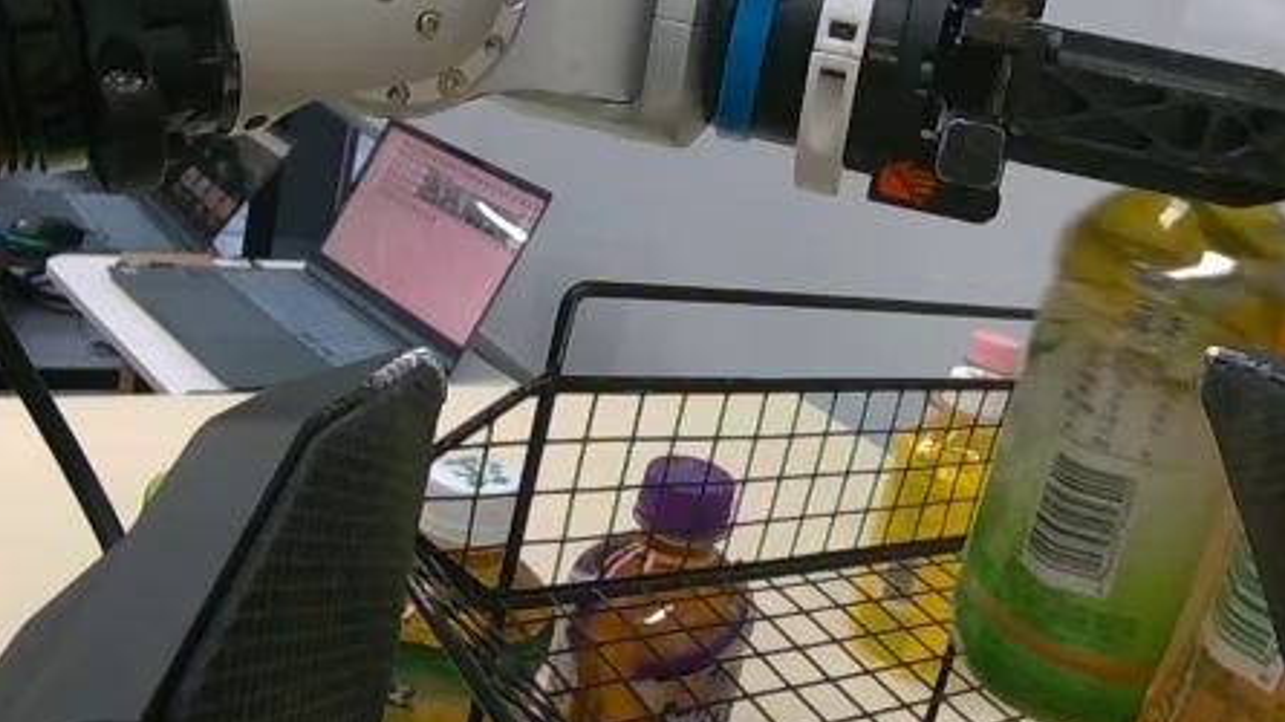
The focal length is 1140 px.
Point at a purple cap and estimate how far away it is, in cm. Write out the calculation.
Position in the image: (688, 492)
Opposite edges: (639, 496), (734, 496)
Span in the image = 734 - 639 = 95 px
Real span: about 3.0 cm
Depth = focal length * real span / span in the image = 1140 * 3.0 / 95 = 36.0 cm
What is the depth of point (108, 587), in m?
0.062
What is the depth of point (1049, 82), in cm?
22.0
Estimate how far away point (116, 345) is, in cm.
103.5
